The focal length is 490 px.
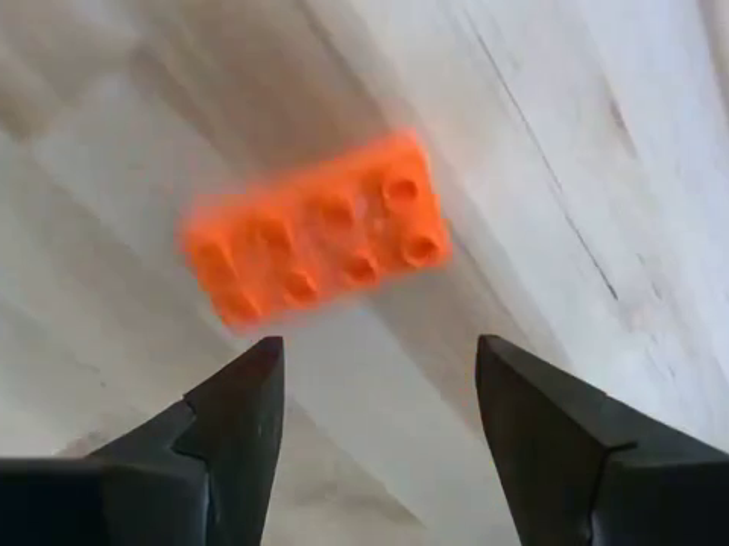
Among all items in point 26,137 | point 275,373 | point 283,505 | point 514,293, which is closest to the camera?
point 275,373

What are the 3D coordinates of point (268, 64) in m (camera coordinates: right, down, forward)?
(-0.024, -0.051, 0.119)

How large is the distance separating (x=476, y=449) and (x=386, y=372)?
0.058 m

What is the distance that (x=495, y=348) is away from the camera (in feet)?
0.320

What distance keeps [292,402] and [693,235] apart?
142mm

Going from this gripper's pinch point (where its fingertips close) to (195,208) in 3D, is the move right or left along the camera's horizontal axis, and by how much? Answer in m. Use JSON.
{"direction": "left", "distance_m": 0.050}

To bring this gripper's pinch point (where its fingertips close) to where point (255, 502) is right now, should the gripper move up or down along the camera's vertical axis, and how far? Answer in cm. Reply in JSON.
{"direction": "down", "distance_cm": 2.2}

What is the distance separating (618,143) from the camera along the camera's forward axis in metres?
0.140

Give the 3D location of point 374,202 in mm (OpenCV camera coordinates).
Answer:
(2, -17, 116)

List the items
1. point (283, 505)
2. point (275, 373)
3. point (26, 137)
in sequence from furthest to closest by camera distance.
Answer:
point (283, 505) → point (26, 137) → point (275, 373)

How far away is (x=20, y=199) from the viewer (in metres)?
0.128

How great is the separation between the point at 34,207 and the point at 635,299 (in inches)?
7.39

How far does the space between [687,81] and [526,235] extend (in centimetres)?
5.6

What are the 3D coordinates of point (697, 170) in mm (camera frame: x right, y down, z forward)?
(95, -29, 147)

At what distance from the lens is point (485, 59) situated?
0.125 meters

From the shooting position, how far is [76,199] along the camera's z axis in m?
0.130

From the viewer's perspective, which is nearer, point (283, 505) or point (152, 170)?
point (152, 170)

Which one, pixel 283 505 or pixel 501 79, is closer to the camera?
pixel 501 79

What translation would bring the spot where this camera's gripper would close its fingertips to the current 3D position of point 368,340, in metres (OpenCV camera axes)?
(-0.001, 0.004, 0.056)

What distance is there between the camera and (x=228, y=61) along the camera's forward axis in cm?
11.7

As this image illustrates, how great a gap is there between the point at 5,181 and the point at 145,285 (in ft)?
0.152

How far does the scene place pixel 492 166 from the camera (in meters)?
0.139

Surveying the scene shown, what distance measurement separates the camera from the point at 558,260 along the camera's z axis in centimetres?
15.7

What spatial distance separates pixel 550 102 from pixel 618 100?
18mm

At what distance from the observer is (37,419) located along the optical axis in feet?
0.550

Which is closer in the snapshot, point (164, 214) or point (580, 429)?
point (580, 429)

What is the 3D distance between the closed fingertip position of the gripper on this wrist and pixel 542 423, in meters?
0.041
